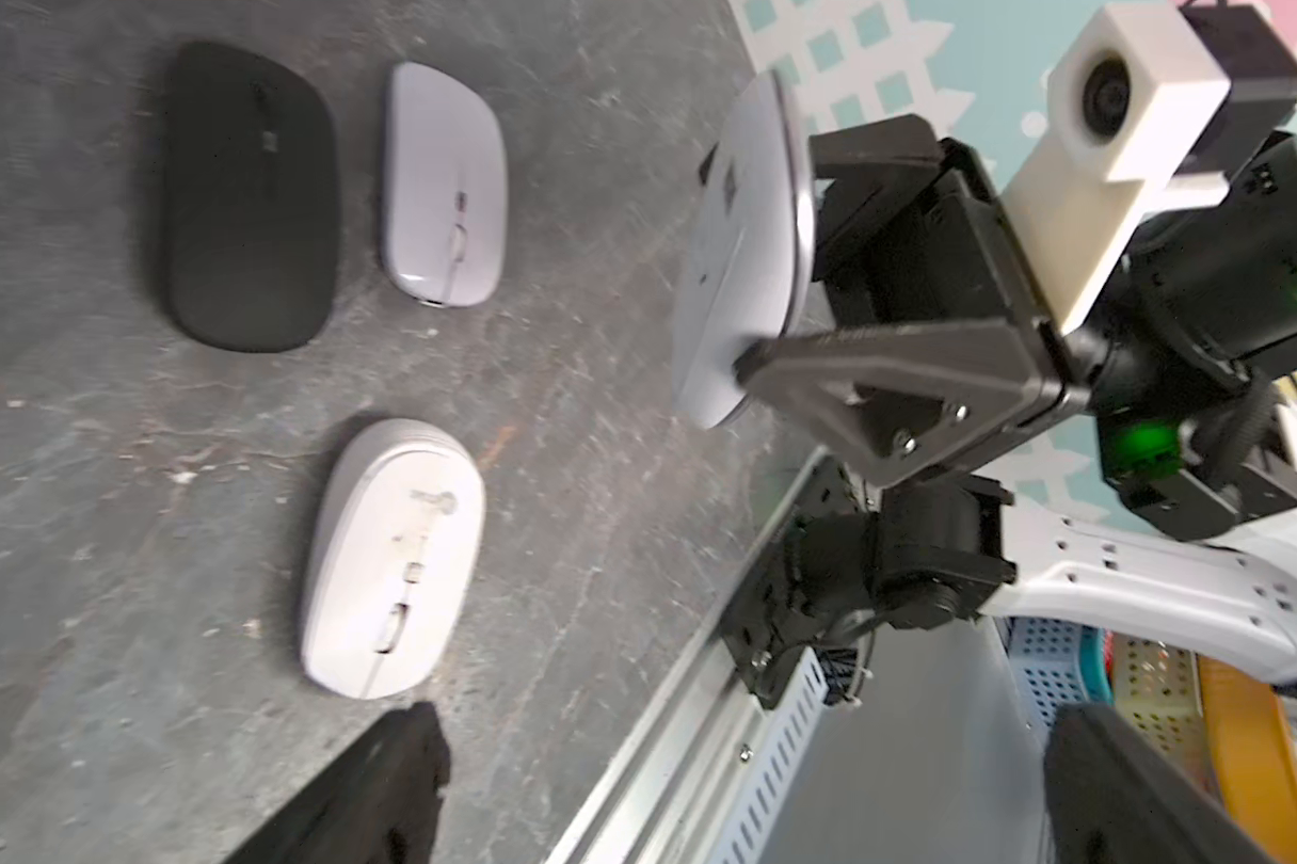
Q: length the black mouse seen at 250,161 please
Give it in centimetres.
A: I'd put the black mouse seen at 250,161 at 10.8 centimetres.
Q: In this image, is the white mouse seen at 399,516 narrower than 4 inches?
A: Yes.
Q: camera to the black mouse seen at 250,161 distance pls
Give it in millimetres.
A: It's about 260 millimetres away.
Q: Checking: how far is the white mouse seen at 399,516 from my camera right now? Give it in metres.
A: That's 0.270 metres.
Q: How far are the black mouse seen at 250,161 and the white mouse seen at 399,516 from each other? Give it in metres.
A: About 0.133 metres apart.
